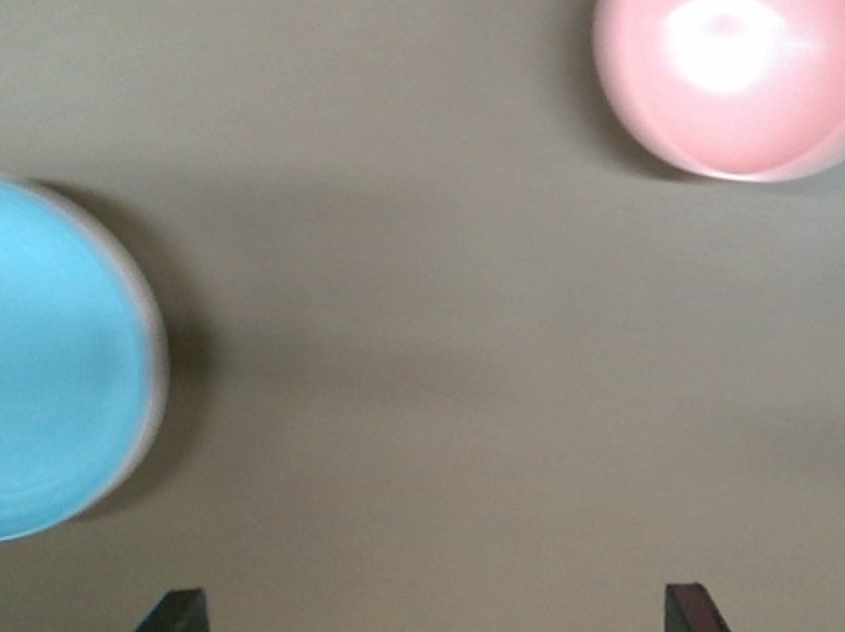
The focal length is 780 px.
Prompt: if the hand moves 0.1 m straight ahead, does it still fall short of the pink bowl seen at 759,21
Response: Yes.

Prompt: For the fingers to point straight at the pink bowl seen at 759,21, how much horizontal and vertical travel is needed? Answer in a sentence.
Response: For the TCP to aim directly at the pink bowl seen at 759,21, the required in-plane correction is 0.150 m to the right and 0.182 m up.

Prompt: For alignment with the blue plate seen at 3,333, what lateral step should the arm take? Answer in a sentence.
Response: Laterally, the blue plate seen at 3,333 lies away from the gripper tips by 0.256 m to the left.

Prompt: How much approach distance remains between the fingertips and the blue plate seen at 3,333? Answer in a sentence.
Response: Depth-wise, along the approach, the blue plate seen at 3,333 lies in front of the fingers by 0.266 m.

Prompt: Am I supposed to move up or down in my camera frame to point at the blue plate seen at 3,333? Answer in a sentence.
Response: For the jaws to point directly at the blue plate seen at 3,333, the camera frame direction is up.

